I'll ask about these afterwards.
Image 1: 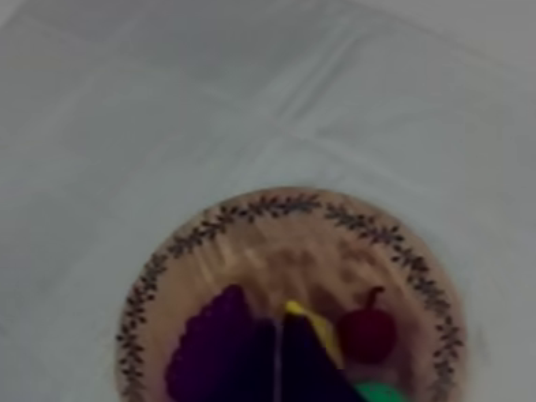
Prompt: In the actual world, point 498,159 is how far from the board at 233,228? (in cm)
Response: 26.5

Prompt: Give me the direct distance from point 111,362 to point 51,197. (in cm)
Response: 19.7

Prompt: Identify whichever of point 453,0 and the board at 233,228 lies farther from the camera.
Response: point 453,0

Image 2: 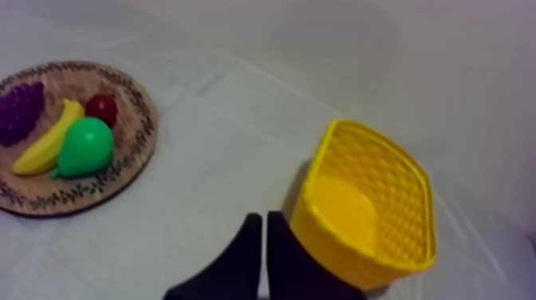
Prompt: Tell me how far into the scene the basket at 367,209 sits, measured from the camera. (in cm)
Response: 47.6

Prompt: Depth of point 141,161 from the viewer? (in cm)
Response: 37.3

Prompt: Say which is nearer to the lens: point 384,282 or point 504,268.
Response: point 384,282

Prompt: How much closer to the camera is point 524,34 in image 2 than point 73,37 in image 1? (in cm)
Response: 20.6

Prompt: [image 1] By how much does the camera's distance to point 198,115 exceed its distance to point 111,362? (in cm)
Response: 10.2

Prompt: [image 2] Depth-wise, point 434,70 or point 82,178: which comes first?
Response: point 82,178

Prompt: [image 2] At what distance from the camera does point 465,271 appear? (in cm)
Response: 45.8

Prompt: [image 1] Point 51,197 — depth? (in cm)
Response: 54.4

